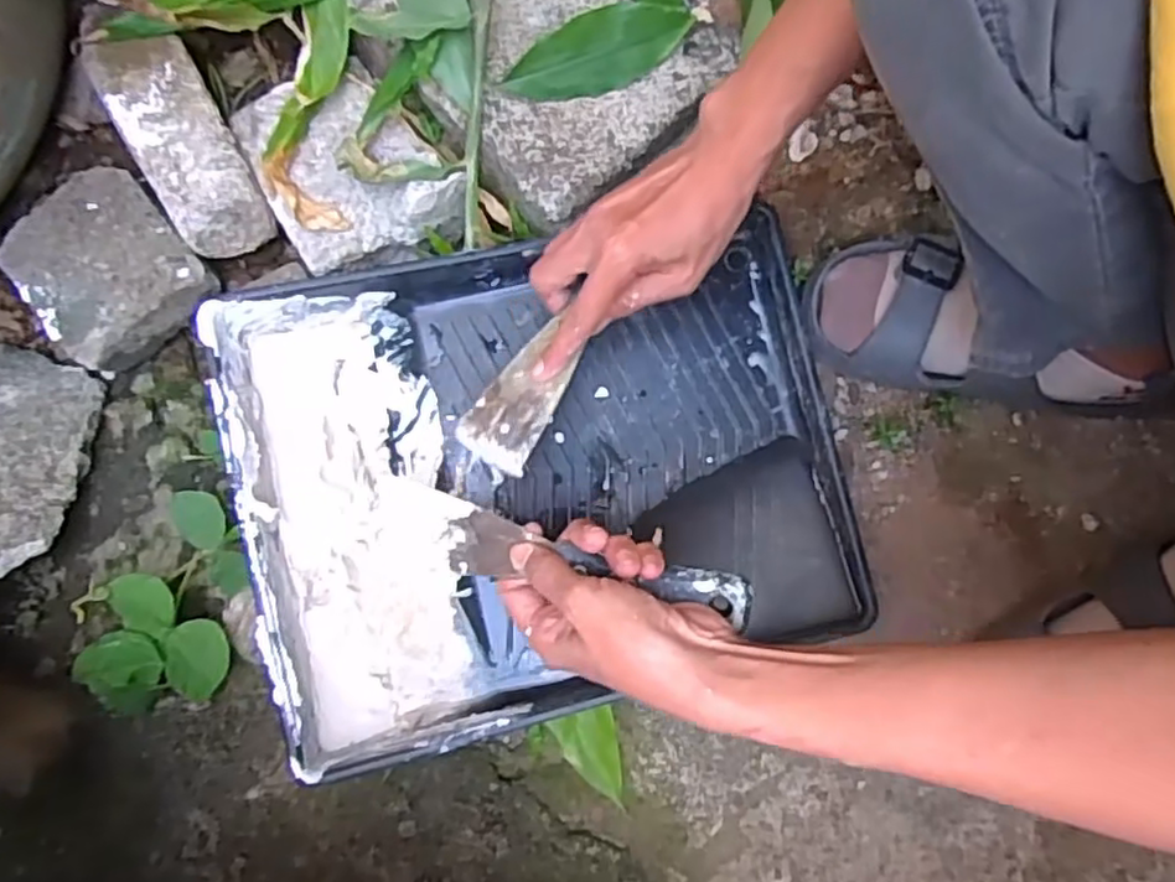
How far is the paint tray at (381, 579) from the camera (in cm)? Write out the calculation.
Edge pixels: (243, 545), (824, 400)
Actual size ≈ 36.6 cm
Apparent size = sqrt((824 - 243)^2 + (545 - 400)^2) = 599 px
Focal length ≈ 810 px
Distance = focal length * actual size / apparent size = 810 * 36.6 / 599 = 49.5 cm
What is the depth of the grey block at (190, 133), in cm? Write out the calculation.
Edge pixels: (123, 41), (238, 257)
Actual size ≈ 16.8 cm
Apparent size = sqrt((238 - 123)^2 + (257 - 41)^2) = 245 px
Distance = focal length * actual size / apparent size = 810 * 16.8 / 245 = 55.5 cm
